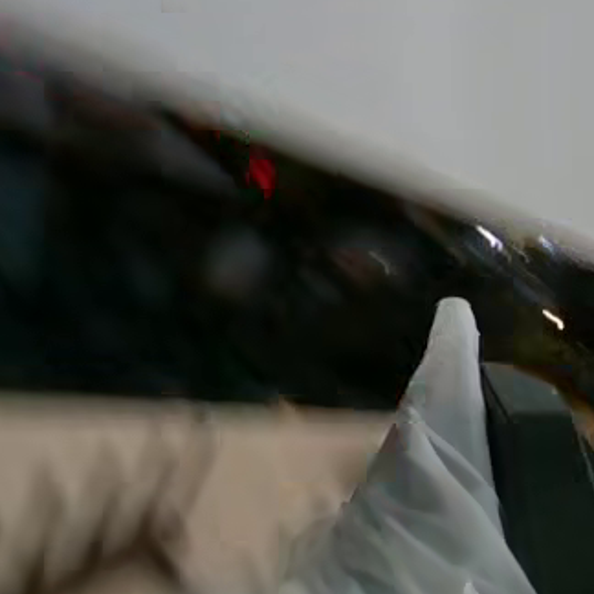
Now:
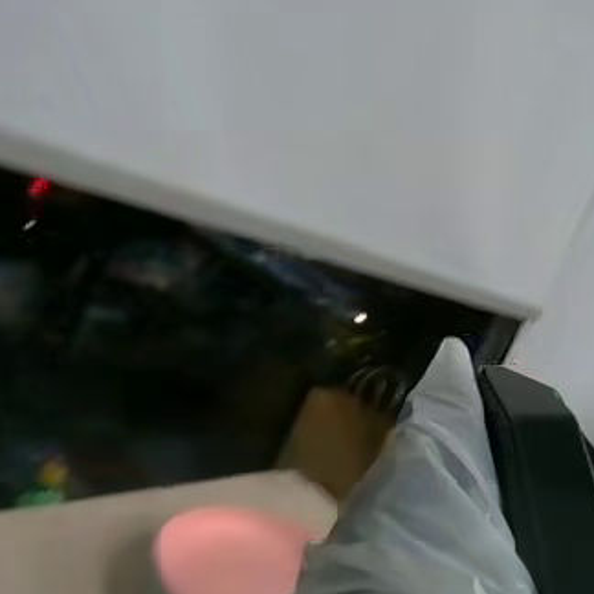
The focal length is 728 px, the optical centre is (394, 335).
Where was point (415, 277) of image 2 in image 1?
out of view
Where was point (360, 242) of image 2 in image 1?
[564, 232]
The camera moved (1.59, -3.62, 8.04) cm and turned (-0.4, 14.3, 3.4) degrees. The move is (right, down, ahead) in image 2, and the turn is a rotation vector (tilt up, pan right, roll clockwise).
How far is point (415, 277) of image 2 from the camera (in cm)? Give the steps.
Match in image 1: out of view, so can't triangulate
Depth by eye ≈ 105.1 cm
